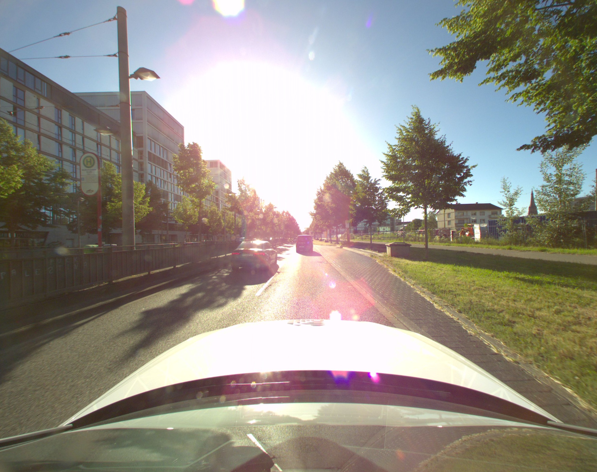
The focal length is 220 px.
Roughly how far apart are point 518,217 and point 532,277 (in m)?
16.7

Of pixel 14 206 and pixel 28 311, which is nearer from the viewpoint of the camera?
pixel 28 311

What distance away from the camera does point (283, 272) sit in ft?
31.9

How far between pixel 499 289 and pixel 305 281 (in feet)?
17.3

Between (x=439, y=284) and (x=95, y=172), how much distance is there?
9.90m

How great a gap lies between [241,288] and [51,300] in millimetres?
3860

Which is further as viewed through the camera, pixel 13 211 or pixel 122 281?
pixel 13 211

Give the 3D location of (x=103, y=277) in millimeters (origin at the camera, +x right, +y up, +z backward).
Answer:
(-5015, -1066, -5617)

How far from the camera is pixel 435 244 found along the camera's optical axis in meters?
26.7

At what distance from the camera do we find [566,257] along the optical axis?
37.8 feet

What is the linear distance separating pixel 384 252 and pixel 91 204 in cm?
3711

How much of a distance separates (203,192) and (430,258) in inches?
514

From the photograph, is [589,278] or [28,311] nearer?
[28,311]

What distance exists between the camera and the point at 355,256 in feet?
52.4

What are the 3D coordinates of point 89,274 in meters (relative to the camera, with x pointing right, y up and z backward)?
(-5.03, -0.92, -5.26)

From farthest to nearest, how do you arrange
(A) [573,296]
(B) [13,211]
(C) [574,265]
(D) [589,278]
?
(B) [13,211] → (C) [574,265] → (D) [589,278] → (A) [573,296]

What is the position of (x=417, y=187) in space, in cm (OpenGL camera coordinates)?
(609, 247, -1180)

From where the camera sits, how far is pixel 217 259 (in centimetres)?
1250

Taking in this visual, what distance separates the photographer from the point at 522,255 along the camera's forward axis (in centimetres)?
1333

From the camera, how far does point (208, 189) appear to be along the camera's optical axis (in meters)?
11.0

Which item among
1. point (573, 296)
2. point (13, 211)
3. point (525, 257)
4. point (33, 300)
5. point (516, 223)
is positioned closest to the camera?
point (33, 300)

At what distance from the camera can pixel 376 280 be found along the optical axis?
24.1ft

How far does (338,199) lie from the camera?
30.0 meters
